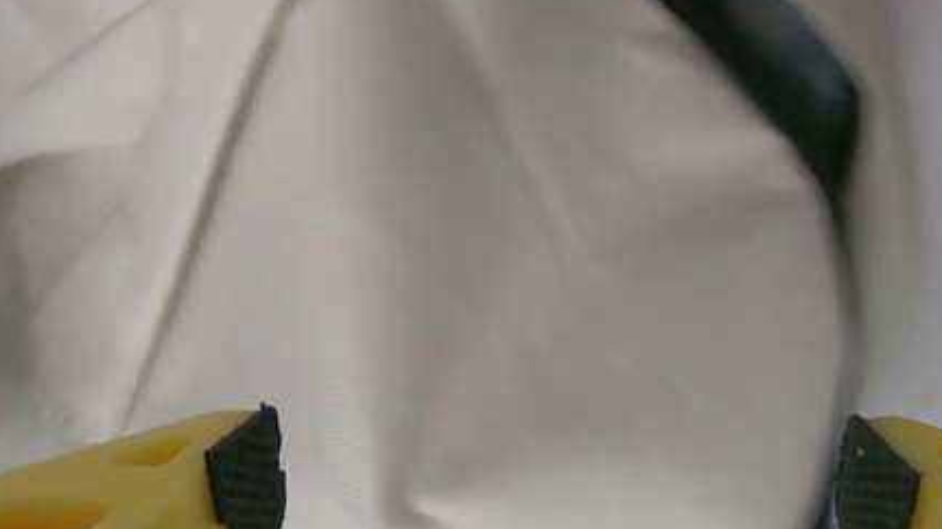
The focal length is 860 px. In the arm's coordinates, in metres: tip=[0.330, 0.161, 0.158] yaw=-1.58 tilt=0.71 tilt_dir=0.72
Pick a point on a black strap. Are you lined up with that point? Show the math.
Black strap: pixel (772, 51)
Spot straight below the gripper: (784, 334)
Error right in the image: about -0.011 m
Error up in the image: about 0.064 m
Image right, in the arm's axes = (cos(yaw), sin(yaw)) = (cos(-1.58), sin(-1.58)) = (-0.009, -1.000)
Image up, in the arm's axes = (-sin(yaw), cos(yaw)) = (1.000, -0.009)
Move = error right * image right + error up * image up = -0.011 * (-0.009, -1.000) + 0.064 * (1.000, -0.009) = (0.064, 0.010) m
New position = tip + move = (0.330, 0.161) + (0.064, 0.010) = (0.394, 0.171) m
Length of the move = sqrt(0.064^2 + 0.010^2) = 0.065 m
Lined up (within 0.02 m)? 0.065 >= 0.02, so no
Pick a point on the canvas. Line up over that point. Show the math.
Canvas: pixel (510, 280)
Spot straight below the gripper: (784, 334)
Error right in the image: about -0.057 m
Error up in the image: about 0.009 m
Image right, in the arm's axes = (cos(yaw), sin(yaw)) = (cos(-1.58), sin(-1.58)) = (-0.009, -1.000)
Image up, in the arm's axes = (-sin(yaw), cos(yaw)) = (1.000, -0.009)
Move = error right * image right + error up * image up = -0.057 * (-0.009, -1.000) + 0.009 * (1.000, -0.009) = (0.010, 0.057) m
New position = tip + move = (0.330, 0.161) + (0.010, 0.057) = (0.340, 0.218) m
Length of the move = sqrt(0.010^2 + 0.057^2) = 0.058 m
Lined up before moving (within 0.02 m)? 0.058 >= 0.02, so no
